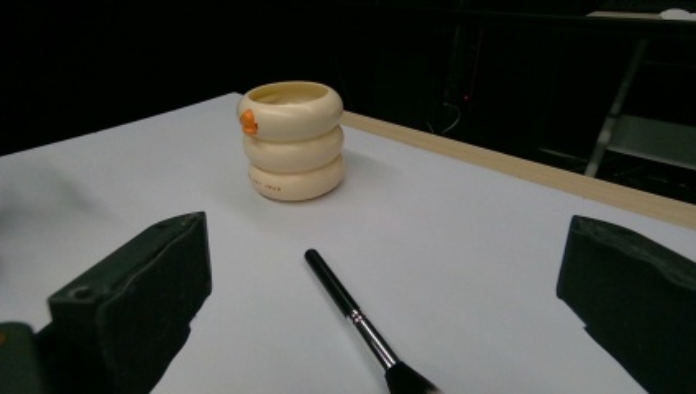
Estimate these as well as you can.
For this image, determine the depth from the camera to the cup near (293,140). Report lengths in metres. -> Roughly 0.323 metres.
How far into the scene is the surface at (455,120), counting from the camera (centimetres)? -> Roughly 170.8 centimetres.
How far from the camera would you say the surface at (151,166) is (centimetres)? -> Roughly 43.8 centimetres.
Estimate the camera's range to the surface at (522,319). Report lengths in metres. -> Roughly 0.234 metres.
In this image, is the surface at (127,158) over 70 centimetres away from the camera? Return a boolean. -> False
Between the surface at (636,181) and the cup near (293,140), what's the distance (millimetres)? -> Roughly 1927 millimetres.
